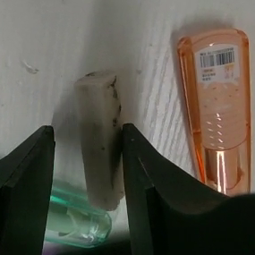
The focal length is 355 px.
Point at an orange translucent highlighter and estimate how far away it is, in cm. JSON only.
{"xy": [217, 111], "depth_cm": 14.0}
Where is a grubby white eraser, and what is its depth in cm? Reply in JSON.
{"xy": [100, 138], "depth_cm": 13.5}
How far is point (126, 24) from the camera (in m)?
0.143
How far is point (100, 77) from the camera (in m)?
0.139
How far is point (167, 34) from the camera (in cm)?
14.4
